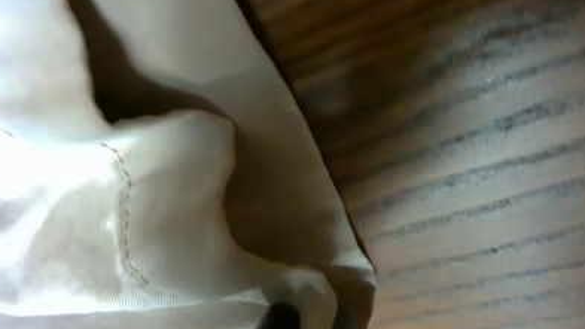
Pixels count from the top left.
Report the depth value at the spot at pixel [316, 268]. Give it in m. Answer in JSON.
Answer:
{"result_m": 0.108}
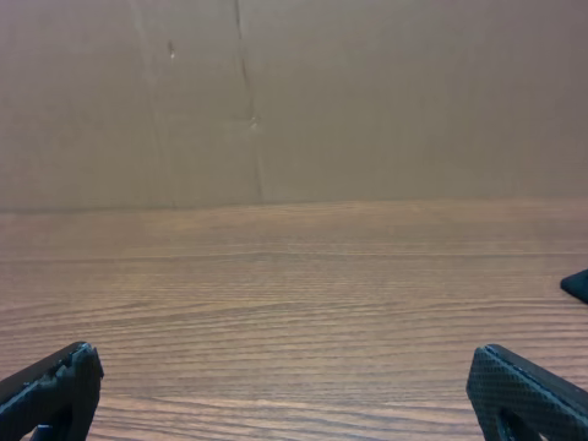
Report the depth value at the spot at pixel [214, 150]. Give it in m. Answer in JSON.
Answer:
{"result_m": 0.608}
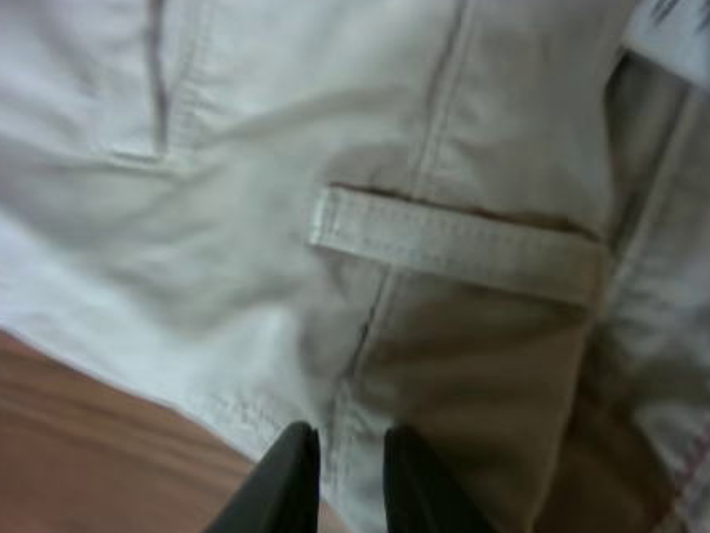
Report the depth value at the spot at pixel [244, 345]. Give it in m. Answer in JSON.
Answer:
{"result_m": 0.186}
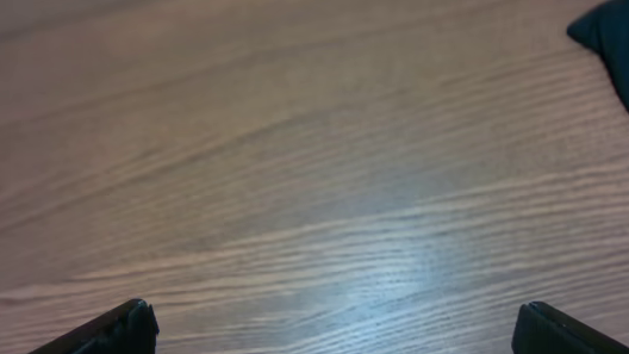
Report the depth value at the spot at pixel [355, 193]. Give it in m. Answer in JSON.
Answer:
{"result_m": 0.340}
